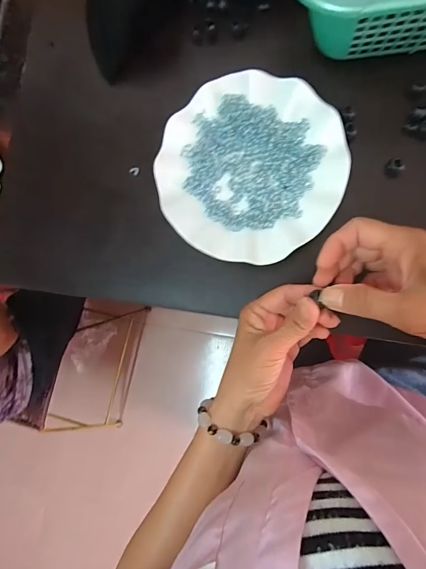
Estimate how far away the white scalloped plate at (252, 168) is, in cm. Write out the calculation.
Opposite edges: (152, 164), (351, 164)
True size ~ 20.0 cm
Size in the image = 351 - 152 = 199 px
Focal length ~ 340 px
Depth = focal length * true size / size in the image = 340 * 20.0 / 199 = 34.2 cm
